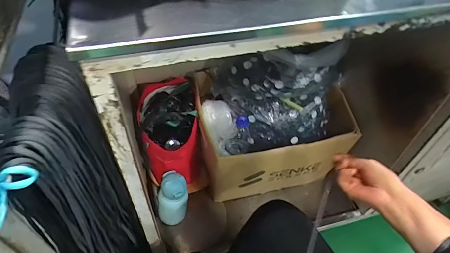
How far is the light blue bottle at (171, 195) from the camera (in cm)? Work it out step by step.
Edges: (175, 171), (167, 225)
Physical span ≈ 15.3 cm
Apparent span = sqrt((175 - 167)^2 + (225 - 171)^2) = 55 px
Focal length ≈ 300 px
Depth = focal length * physical span / apparent span = 300 * 15.3 / 55 = 83.5 cm
